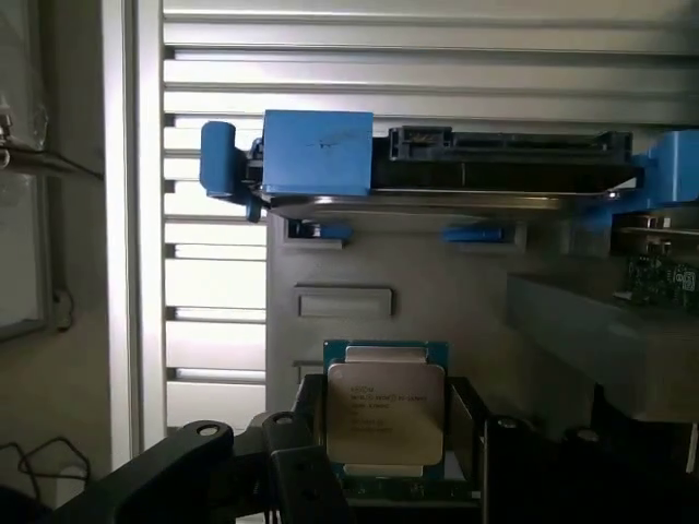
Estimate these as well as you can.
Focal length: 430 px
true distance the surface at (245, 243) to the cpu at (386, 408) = 16.0 cm
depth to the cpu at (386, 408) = 13.9 cm
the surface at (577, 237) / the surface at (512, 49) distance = 11.6 cm
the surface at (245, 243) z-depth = 26.6 cm
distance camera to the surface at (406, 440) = 13.9 cm
